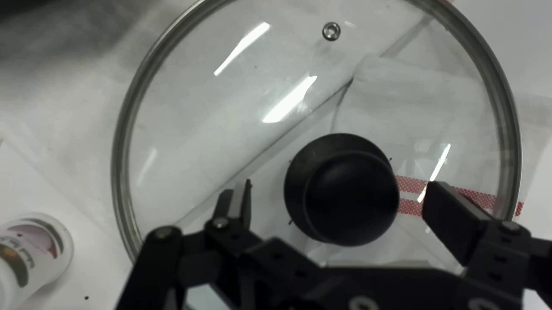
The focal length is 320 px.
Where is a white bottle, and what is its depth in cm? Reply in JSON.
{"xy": [36, 254], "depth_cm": 16.5}
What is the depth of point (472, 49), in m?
0.198
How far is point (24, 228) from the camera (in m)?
0.170
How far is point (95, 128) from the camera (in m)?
0.185
